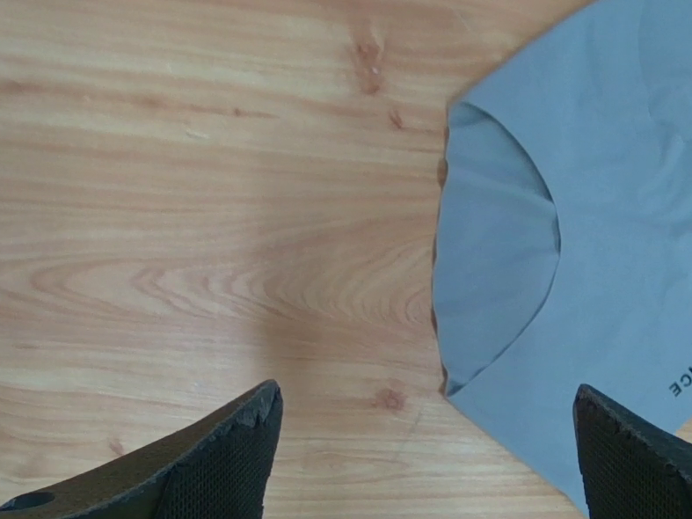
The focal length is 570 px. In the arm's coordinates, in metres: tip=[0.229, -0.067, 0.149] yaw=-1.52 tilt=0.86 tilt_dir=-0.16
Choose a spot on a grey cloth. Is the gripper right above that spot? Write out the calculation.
Grey cloth: at (665, 194)
Where the gripper would land: (360, 346)
Error right in the image ≈ 0.174 m
Error up in the image ≈ 0.086 m
Image right, in the arm's axes = (cos(yaw), sin(yaw)) = (cos(-1.52), sin(-1.52)) = (0.051, -0.999)
Image up, in the arm's axes = (-sin(yaw), cos(yaw)) = (0.999, 0.051)
Move = error right × image right + error up × image up = 0.174 × (0.051, -0.999) + 0.086 × (0.999, 0.051) = (0.095, -0.169) m
Target = tip + move = (0.229, -0.067) + (0.095, -0.169) = (0.324, -0.236) m
Length of the move = √(0.095² + (-0.169)²) = 0.194 m
Lined up (within 0.02 m)? 0.194 ≥ 0.02, so no
